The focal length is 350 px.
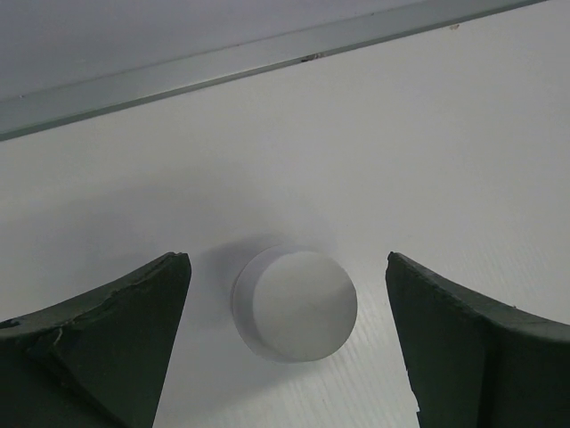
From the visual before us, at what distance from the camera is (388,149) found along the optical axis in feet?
0.782

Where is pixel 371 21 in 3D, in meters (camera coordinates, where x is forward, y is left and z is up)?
(0.264, -0.066, 0.149)

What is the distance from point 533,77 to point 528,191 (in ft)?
0.315

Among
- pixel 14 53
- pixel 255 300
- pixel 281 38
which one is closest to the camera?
pixel 255 300

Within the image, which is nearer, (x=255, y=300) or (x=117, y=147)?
(x=255, y=300)

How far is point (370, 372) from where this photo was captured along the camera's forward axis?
207mm

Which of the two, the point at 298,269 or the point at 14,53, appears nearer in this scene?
the point at 298,269

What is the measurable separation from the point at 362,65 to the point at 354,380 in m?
0.209

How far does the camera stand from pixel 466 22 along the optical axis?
0.272m

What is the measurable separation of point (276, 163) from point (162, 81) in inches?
3.62

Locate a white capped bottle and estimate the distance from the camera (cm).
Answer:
[298,304], 12.2 cm

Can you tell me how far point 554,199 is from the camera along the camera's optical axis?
25.4 cm

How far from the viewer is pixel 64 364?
0.067 meters

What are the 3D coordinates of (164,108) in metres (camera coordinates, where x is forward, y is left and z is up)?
(0.217, 0.076, 0.068)

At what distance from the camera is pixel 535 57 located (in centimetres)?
27.7

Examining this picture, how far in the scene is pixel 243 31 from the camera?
233 millimetres

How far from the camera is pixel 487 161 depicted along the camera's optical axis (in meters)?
0.250

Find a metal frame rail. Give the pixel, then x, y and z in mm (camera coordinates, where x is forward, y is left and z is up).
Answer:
(268, 53), at (243, 12, 114)
